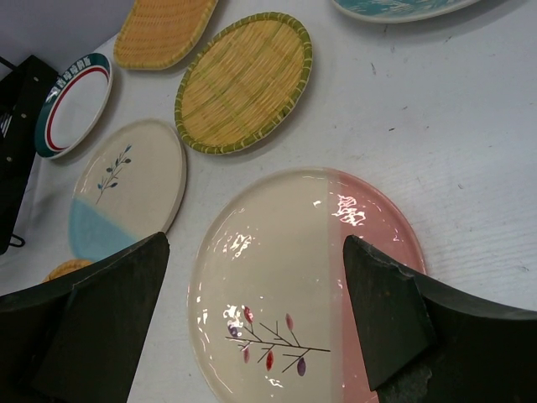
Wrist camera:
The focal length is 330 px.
Input: In gripper-forward terms, how far away is the plate seen at (129, 189) from the tips? (Unit: millimeters) Return JSON.
Output: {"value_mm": 197}
Input: For the next grasp on the plate seen at (129, 189), shift left or shift right? Return JSON.
Output: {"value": "left"}
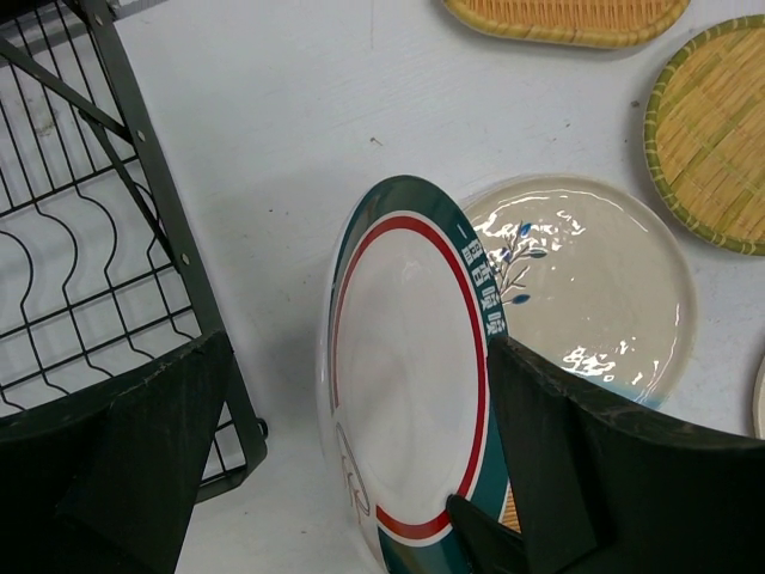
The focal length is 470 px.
Input: In gripper-forward terms, how far away is the dish rack seen at (104, 286) from the tips? (Unit: millimeters) Return JSON.
Output: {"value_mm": 150}
Input: For the next grasp on the dish rack seen at (104, 286), shift left or shift right? Return JSON.
Output: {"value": "left"}
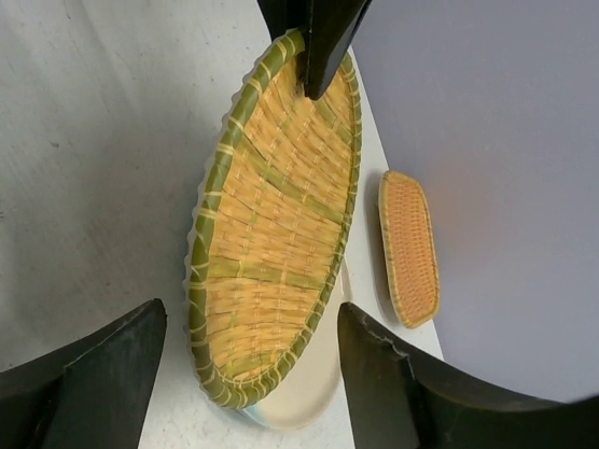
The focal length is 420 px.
Input: In gripper-forward terms, how far away is the round woven plate seen at (278, 191) from the tips? (Unit: millimeters) Return JSON.
Output: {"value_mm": 68}
Input: For the next grasp on the round woven plate seen at (278, 191), shift left or shift right? Return JSON.
Output: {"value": "right"}
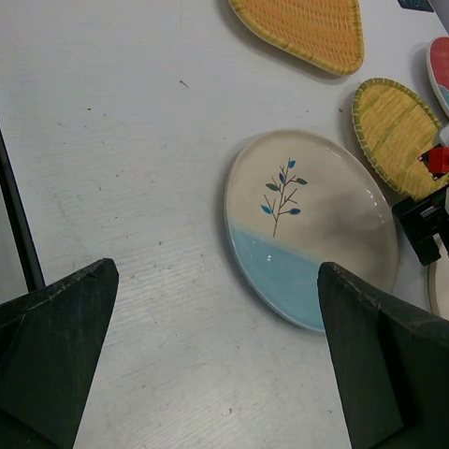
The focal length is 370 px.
Input: In gripper-forward terms, how far away is the woven plate seen at (320, 32) from the tips? (Unit: millimeters) Return JSON.
Output: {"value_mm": 414}
Input: For the next grasp on the woven plate seen at (320, 32), shift left or shift right? Return JSON.
Output: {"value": "right"}
